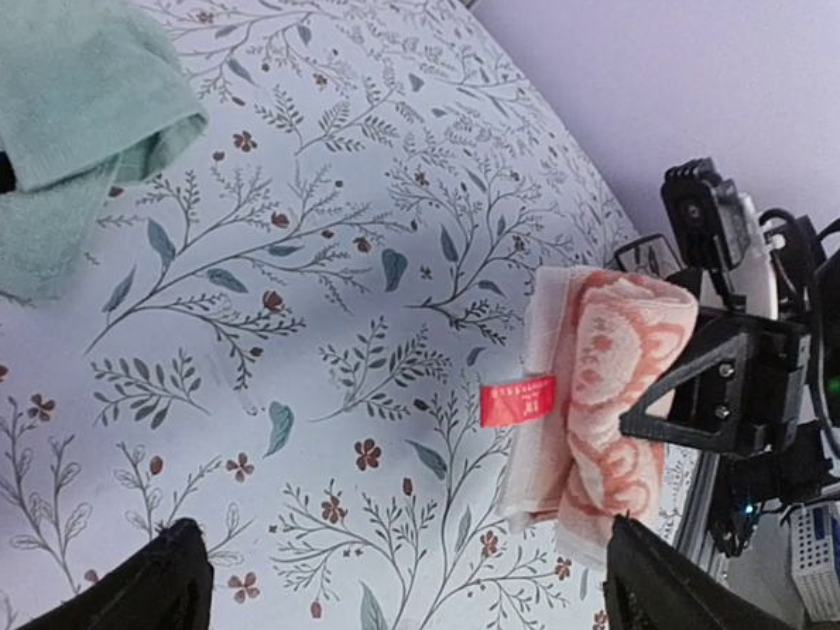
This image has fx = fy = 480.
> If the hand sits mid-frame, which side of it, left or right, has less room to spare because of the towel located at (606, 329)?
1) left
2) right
2
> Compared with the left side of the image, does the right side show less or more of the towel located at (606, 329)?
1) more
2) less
1
